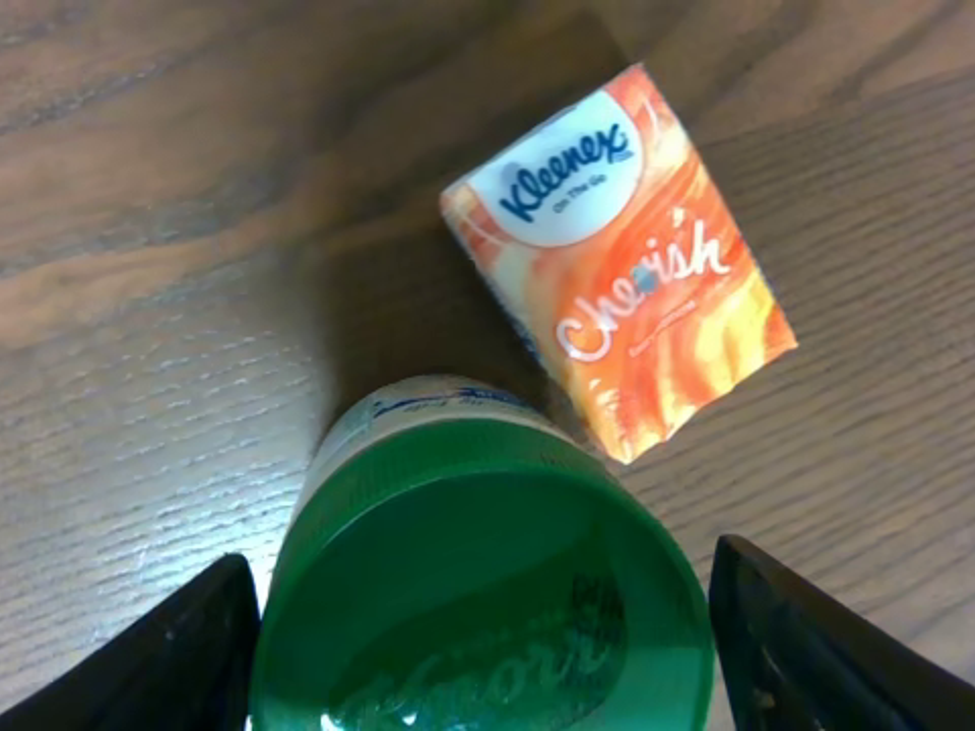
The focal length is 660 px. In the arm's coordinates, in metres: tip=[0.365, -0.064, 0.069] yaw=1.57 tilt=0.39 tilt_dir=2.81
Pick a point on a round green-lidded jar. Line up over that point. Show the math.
Round green-lidded jar: pixel (435, 508)
Where the gripper would land: (468, 604)
Gap right in the image ≈ -0.005 m
Gap up in the image ≈ 0.017 m
Image right, in the arm's axes = (cos(yaw), sin(yaw)) = (cos(1.57), sin(1.57)) = (0.001, 1.000)
Image up, in the arm's axes = (-sin(yaw), cos(yaw)) = (-1.000, 0.001)
Move = gap right × image right + gap up × image up = -0.005 × (0.001, 1.000) + 0.017 × (-1.000, 0.001) = (-0.017, -0.005) m
Goal = tip + move = (0.365, -0.064) + (-0.017, -0.005) = (0.348, -0.069) m
Length of the move = √((-0.017)² + (-0.005)²) = 0.018 m
Lined up already (within 0.02 m)? 0.018 < 0.02, so yes
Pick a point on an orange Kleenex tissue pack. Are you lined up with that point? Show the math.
Orange Kleenex tissue pack: pixel (622, 260)
Where the gripper would land: (468, 604)
Gap right in the image ≈ 0.040 m
Gap up in the image ≈ 0.055 m
Image right, in the arm's axes = (cos(yaw), sin(yaw)) = (cos(1.57), sin(1.57)) = (0.001, 1.000)
Image up, in the arm's axes = (-sin(yaw), cos(yaw)) = (-1.000, 0.001)
Move = gap right × image right + gap up × image up = 0.040 × (0.001, 1.000) + 0.055 × (-1.000, 0.001) = (-0.055, 0.040) m
Goal = tip + move = (0.365, -0.064) + (-0.055, 0.040) = (0.310, -0.024) m
Length of the move = √((-0.055)² + 0.040²) = 0.068 m
Lined up (within 0.02 m)? 0.068 ≥ 0.02, so no
